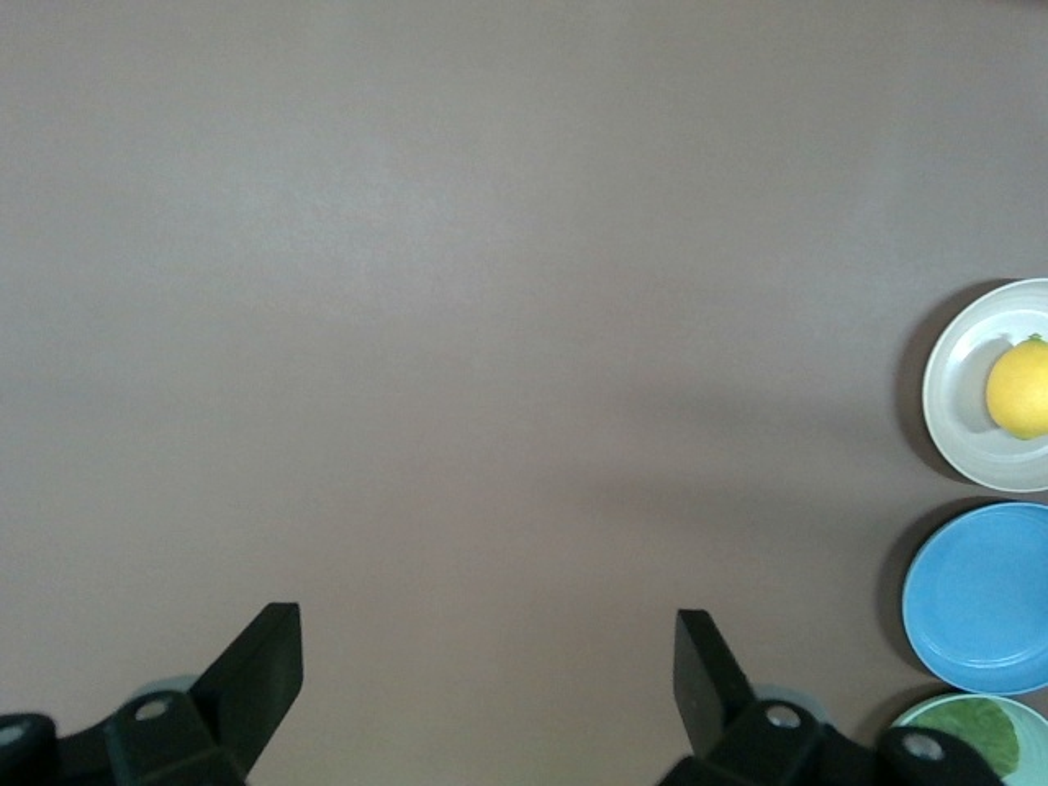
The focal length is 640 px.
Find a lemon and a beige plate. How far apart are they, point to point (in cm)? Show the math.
Lemon: pixel (1019, 387), depth ~ 54.5 cm
Beige plate: pixel (953, 402), depth ~ 58.5 cm
Offset across the image ~ 3.2 cm
Depth offset = 58.5 - 54.5 = 4.0 cm
Straight-line distance = sqrt(offset across the image**2 + depth offset**2) = sqrt(3.2**2 + 4.0**2) = 5.1 cm
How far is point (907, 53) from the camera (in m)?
0.558
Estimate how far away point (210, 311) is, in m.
0.601
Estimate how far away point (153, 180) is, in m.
0.586
